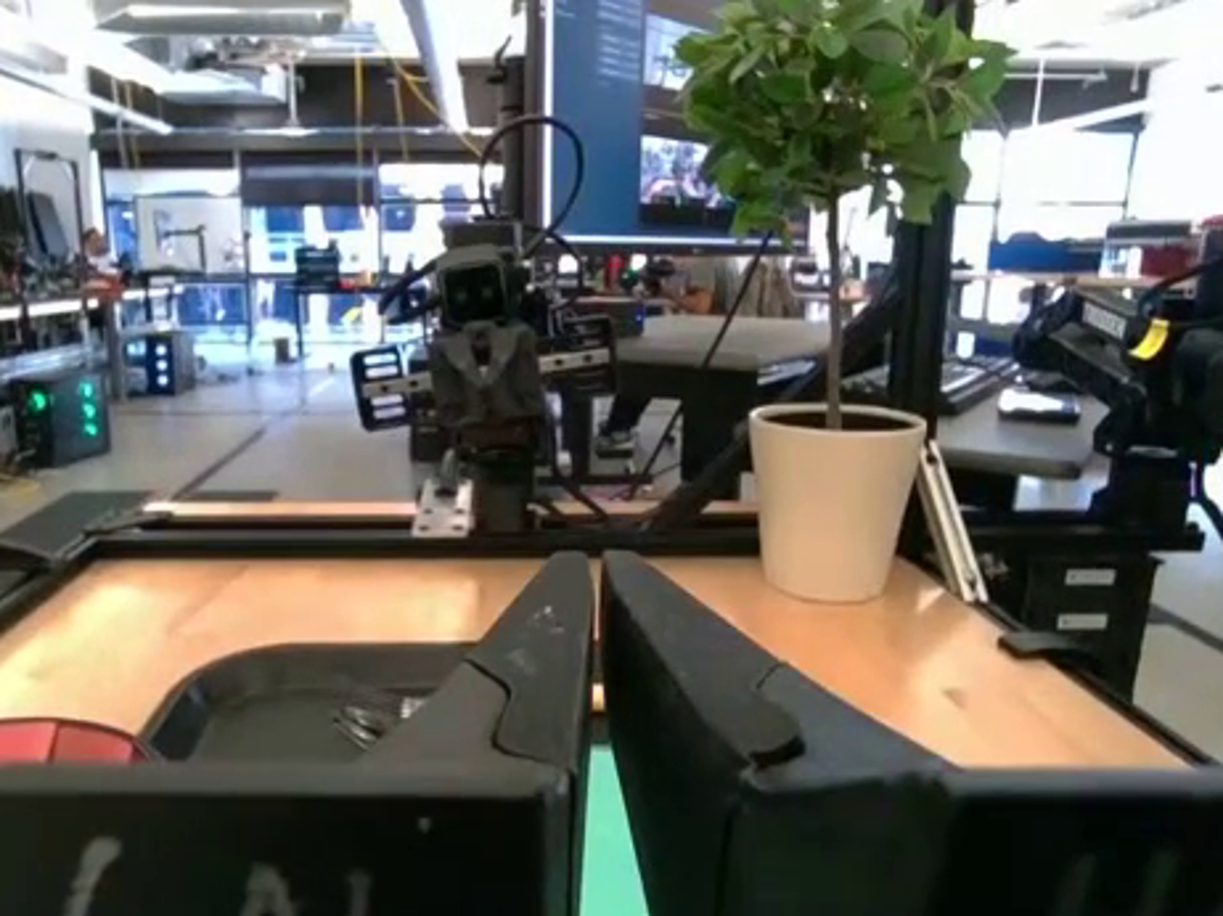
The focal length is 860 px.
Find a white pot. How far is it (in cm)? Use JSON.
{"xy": [835, 475], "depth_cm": 63.2}
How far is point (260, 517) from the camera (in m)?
0.832
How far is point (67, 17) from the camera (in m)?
4.853
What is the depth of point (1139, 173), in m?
5.114
